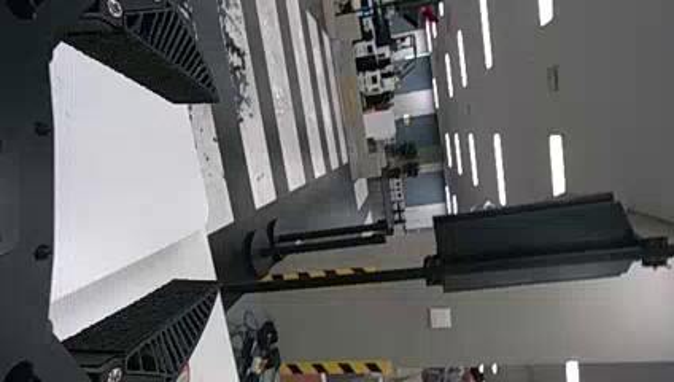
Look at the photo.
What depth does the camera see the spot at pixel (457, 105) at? 9.407 m or so.
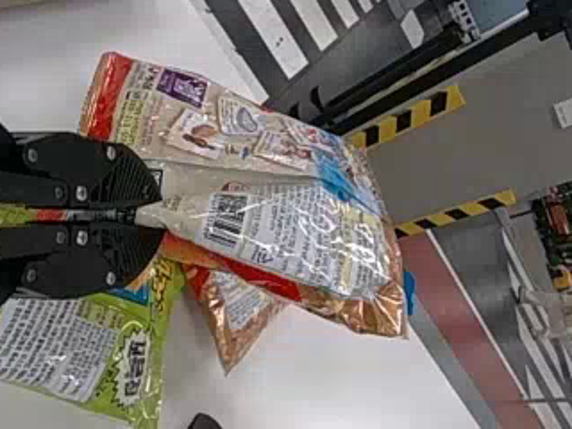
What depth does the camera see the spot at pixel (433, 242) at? 3.312 m or so.
